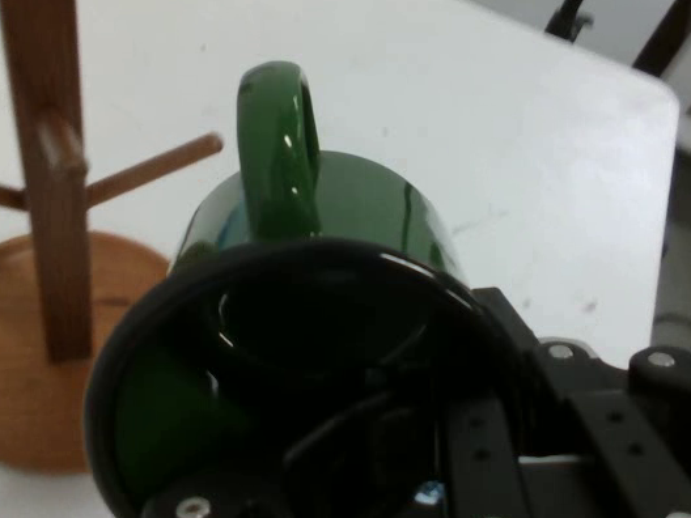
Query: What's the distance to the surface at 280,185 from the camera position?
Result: 14.2 cm or so.
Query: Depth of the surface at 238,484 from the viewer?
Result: That's 11.7 cm.
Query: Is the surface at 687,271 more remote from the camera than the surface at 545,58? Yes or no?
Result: yes
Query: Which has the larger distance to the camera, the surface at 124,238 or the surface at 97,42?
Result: That would be the surface at 97,42.
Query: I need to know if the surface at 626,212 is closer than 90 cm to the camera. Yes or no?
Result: yes
